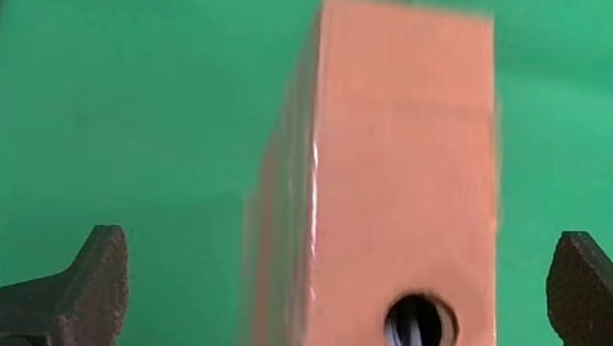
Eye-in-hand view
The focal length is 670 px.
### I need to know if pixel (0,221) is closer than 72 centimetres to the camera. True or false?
true

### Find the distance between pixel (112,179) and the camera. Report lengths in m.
0.38

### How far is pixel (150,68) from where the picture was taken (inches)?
16

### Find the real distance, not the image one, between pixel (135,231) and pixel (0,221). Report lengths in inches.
3

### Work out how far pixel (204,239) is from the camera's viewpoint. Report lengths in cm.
38

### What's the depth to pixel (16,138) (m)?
0.39

